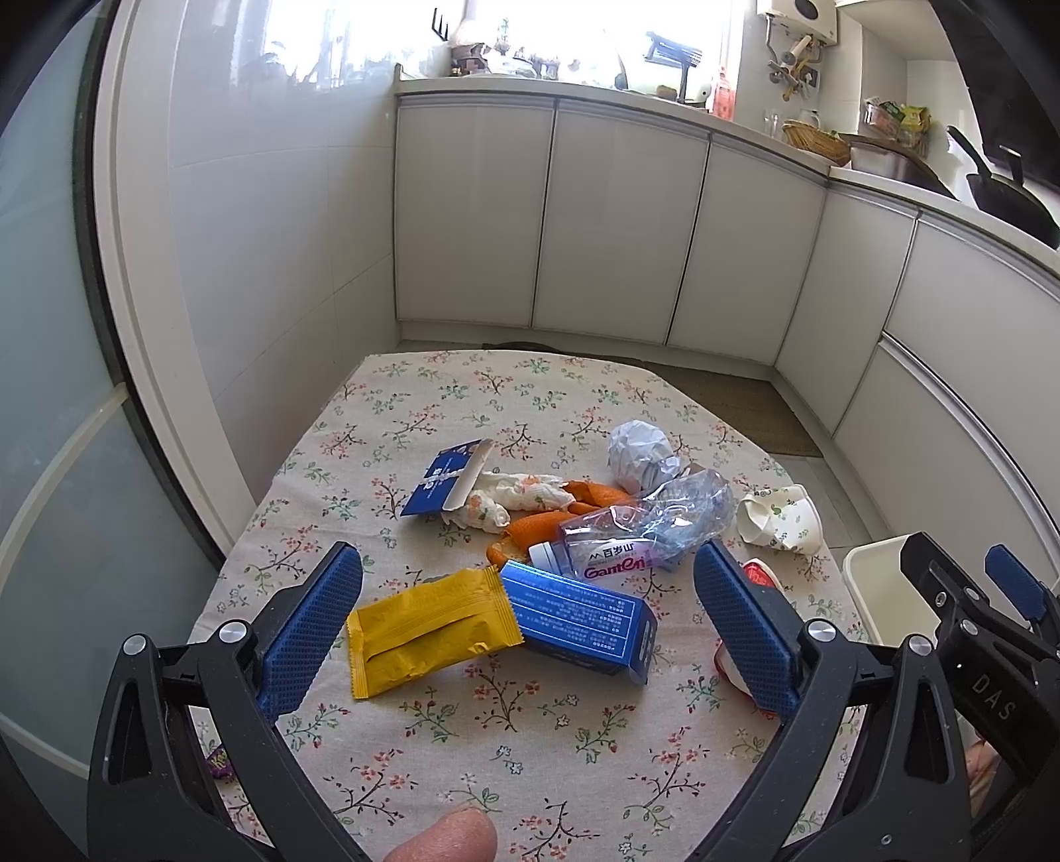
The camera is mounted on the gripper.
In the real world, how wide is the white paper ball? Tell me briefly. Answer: Close to 6.8 cm.
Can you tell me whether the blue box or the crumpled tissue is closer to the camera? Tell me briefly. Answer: I'd say the blue box.
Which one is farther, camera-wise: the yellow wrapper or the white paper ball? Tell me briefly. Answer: The white paper ball is further away.
